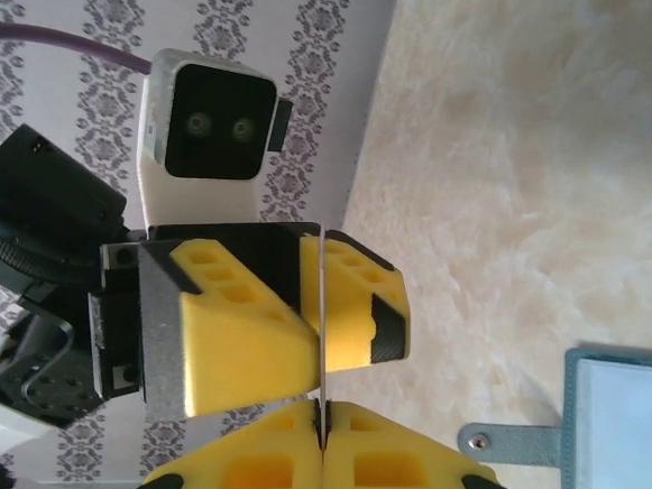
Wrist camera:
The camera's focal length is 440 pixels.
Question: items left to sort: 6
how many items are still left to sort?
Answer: 6 items

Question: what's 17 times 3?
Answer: 17 times 3 is 51.

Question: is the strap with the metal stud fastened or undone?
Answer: it's undone, sticking out flat on the surface.

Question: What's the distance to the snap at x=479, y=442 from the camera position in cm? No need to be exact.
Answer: About 29 centimetres.

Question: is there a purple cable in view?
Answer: yes, a purple cable runs in at the top left.

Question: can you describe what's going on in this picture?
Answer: a robot arm with chunky yellow and black gripper fingers is reaching over a cream, marbled surface, and a small camera is mounted on it. another pair of yellow fingers pokes in from the bottom edge. there's a teal-edged item with a strap on the right, and patterned grey wallpaper or cloth behind the arm.

